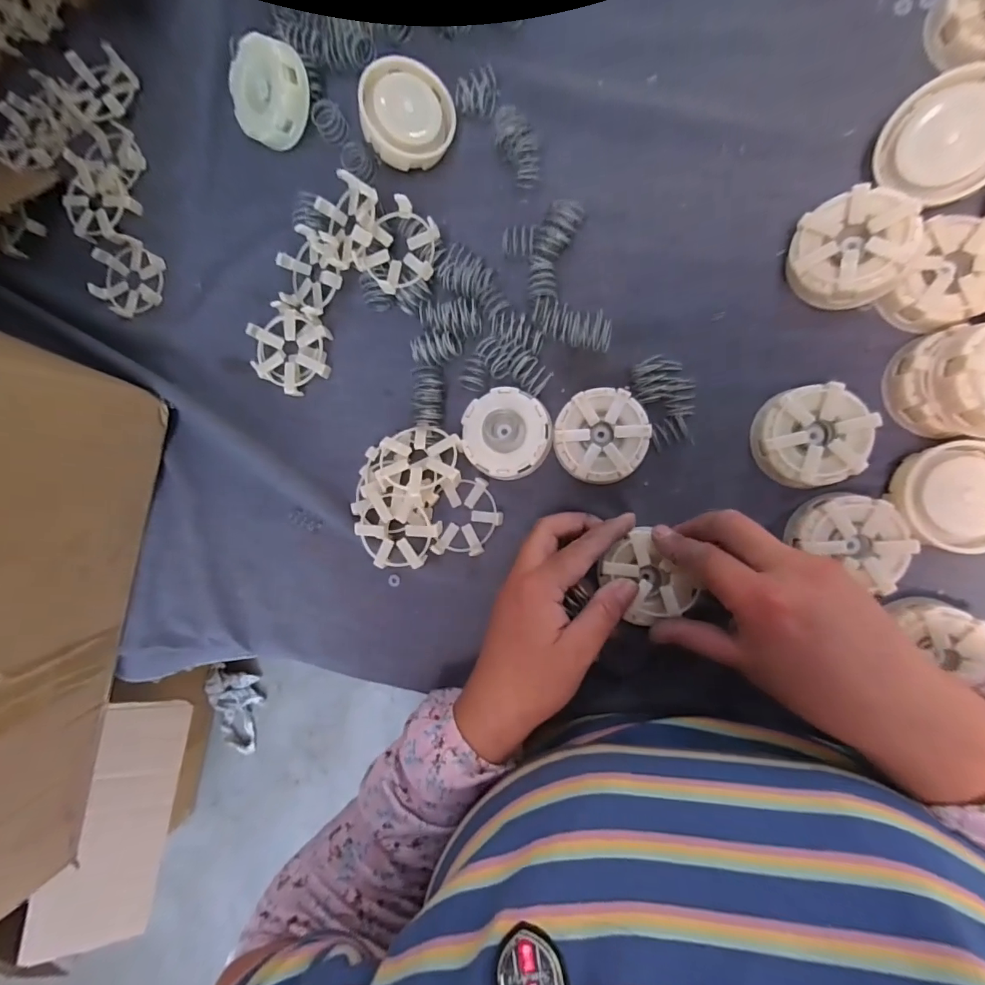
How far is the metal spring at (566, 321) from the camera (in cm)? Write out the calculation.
Endpoints: (531, 313), (611, 335)
Real size ≈ 6.0 cm
Apparent size = √((611 - 531)² + (335 - 313)²) = 83 px
Focal length ≈ 470 px
Depth = focal length · real size / apparent size = 470 · 6.0 / 83 = 34.0 cm
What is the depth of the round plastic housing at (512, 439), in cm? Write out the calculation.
Endpoints: (506, 386), (506, 480)
Real size ≈ 6.9 cm
Apparent size = 480 - 386 = 94 px
Depth = focal length · real size / apparent size = 470 · 6.9 / 94 = 34.5 cm
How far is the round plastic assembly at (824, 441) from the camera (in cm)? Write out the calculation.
Endpoints: (751, 424), (882, 424)
Real size ≈ 8.6 cm
Apparent size = 882 - 751 = 131 px
Depth = focal length · real size / apparent size = 470 · 8.6 / 131 = 30.9 cm
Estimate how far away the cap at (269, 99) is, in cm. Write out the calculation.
Endpoints: (269, 36), (269, 149)
Real size ≈ 8.7 cm
Apparent size = 149 - 36 = 113 px
Depth = focal length · real size / apparent size = 470 · 8.7 / 113 = 36.2 cm
